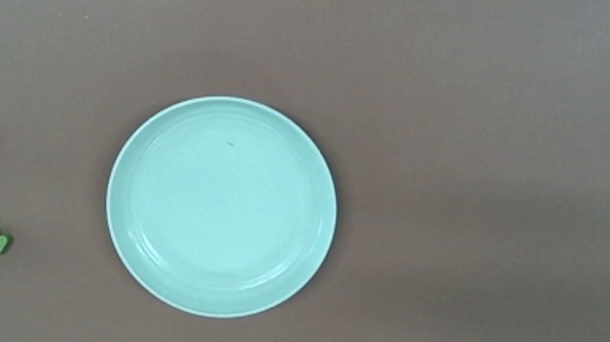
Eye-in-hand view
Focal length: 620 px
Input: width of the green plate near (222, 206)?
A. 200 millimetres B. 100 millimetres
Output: A
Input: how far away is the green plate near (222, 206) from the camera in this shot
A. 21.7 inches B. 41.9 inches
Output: A
